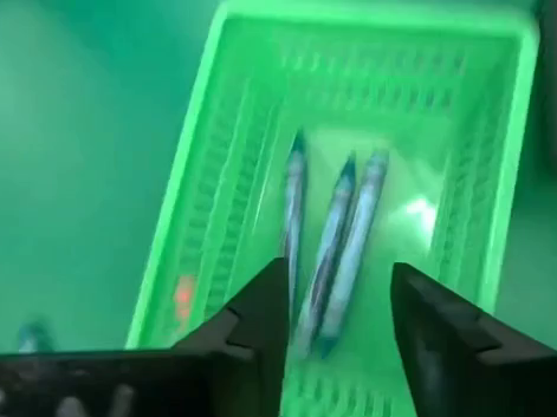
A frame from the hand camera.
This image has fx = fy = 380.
Image-frame vertical shift to point the fingers at the green basket @ (220, 154) = up
required lateral move for the green basket @ (220, 154) = left
the green basket @ (220, 154) forward offset from fingertips along the tool axis (cm) = 6
